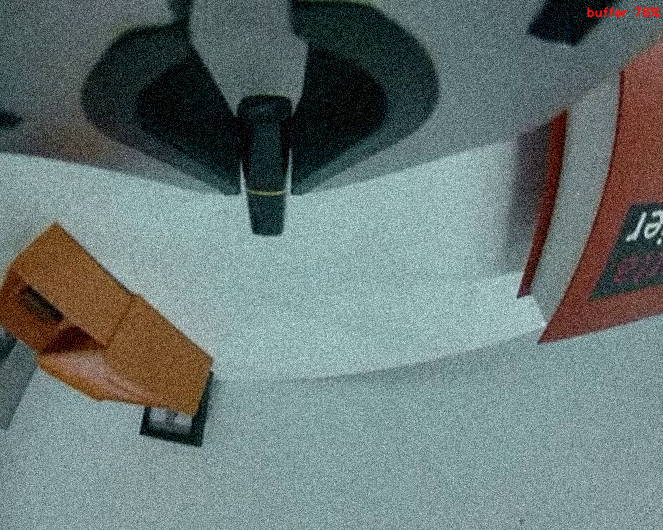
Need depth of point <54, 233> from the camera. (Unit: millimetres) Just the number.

141

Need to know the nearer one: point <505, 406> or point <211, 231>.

point <211, 231>

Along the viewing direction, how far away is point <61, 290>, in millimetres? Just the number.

137

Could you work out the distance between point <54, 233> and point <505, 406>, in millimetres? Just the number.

480

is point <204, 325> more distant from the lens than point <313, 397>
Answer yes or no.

No.

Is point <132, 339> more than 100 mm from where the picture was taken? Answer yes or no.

Yes.

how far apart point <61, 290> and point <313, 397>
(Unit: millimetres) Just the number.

305

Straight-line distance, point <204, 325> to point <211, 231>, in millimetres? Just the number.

129

